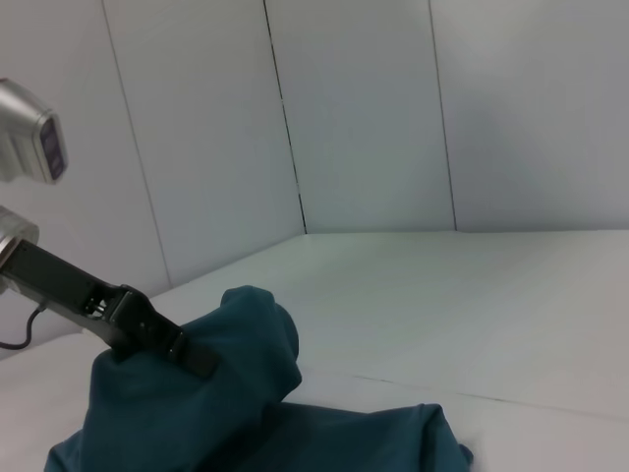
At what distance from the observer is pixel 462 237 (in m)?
1.109

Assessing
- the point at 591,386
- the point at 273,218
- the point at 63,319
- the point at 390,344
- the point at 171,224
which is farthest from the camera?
the point at 273,218

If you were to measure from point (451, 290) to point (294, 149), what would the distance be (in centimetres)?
64.0

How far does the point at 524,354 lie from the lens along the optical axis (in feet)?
1.955

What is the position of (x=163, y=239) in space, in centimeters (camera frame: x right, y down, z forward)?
(-29.6, 0.3, 112.9)

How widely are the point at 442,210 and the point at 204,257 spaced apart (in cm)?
48.3

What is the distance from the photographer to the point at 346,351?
2.249 ft

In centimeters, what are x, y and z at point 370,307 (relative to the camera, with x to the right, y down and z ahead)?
(6.9, 9.6, 82.0)

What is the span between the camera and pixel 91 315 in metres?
0.442

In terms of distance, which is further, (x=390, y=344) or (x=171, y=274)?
(x=171, y=274)

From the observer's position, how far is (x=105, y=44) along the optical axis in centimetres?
102.7

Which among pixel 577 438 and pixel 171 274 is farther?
pixel 171 274

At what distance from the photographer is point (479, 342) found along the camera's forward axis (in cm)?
64.2

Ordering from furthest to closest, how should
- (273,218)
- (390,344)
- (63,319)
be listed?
(273,218), (63,319), (390,344)

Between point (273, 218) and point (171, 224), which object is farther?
point (273, 218)

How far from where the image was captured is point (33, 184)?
3.096ft

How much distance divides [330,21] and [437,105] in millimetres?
283

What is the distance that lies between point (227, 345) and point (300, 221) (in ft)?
3.070

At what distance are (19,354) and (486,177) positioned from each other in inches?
32.60

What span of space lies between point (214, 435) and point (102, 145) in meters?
0.720

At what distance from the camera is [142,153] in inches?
42.78

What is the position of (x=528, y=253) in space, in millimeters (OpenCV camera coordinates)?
(325, 24, 936)

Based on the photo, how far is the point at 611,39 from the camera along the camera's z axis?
895 millimetres
